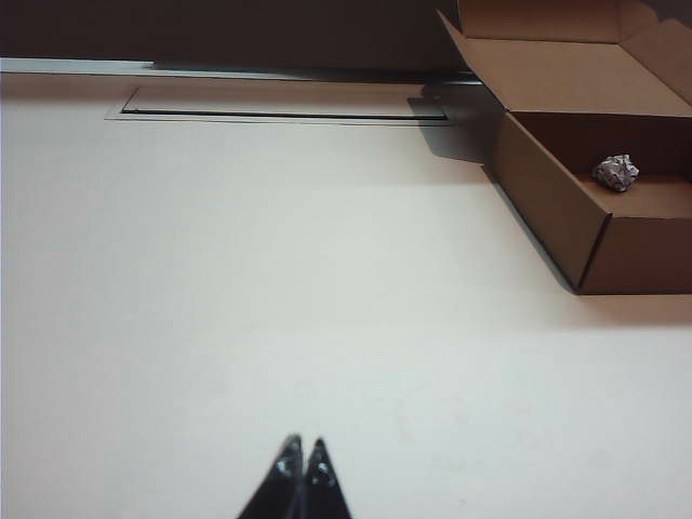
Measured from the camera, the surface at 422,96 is 25.7 inches away.
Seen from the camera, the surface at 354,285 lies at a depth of 13.0 inches.
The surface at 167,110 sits 22.1 inches from the camera.
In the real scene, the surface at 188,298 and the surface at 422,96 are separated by 18.1 inches, point to point.
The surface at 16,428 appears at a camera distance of 9.2 inches.
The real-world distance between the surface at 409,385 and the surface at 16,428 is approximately 7.6 inches.
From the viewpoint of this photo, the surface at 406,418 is 9.8 inches away.
